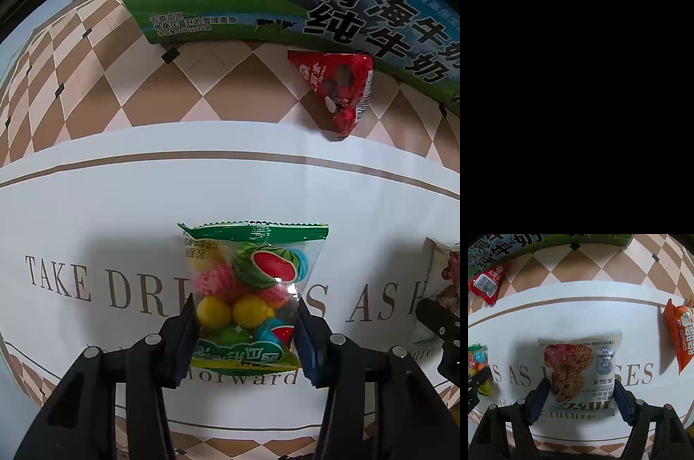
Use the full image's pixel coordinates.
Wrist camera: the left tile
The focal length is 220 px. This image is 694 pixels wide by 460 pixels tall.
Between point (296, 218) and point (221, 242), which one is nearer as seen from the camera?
point (221, 242)

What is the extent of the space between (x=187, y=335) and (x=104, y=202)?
111 millimetres

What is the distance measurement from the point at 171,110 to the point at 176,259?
100 millimetres

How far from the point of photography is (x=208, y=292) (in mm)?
95

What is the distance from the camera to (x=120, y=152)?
13.3 centimetres

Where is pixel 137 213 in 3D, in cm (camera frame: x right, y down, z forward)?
(-6.1, -1.1, 13.5)

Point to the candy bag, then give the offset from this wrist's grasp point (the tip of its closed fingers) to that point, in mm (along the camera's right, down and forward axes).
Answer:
(251, 289), offset (1, -15, -37)

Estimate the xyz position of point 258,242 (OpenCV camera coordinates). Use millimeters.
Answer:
(12, 5, 90)

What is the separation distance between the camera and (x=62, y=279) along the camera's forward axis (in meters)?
0.144

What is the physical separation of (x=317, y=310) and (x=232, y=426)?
14.3 cm

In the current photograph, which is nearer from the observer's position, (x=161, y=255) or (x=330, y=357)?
(x=330, y=357)

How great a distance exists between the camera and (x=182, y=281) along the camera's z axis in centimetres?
13.6

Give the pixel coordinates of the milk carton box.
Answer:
(401, 46)

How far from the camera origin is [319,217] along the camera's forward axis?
12.6 centimetres

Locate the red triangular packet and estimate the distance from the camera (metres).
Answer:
[340, 91], 0.098 metres

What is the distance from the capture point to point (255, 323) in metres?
0.091

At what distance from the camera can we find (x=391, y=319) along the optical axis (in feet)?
0.414

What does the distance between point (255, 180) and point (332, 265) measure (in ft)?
0.238

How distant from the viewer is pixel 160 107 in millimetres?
129

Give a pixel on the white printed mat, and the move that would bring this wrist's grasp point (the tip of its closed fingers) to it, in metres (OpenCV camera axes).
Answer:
[101, 212], offset (-0.101, -0.055, 0.008)
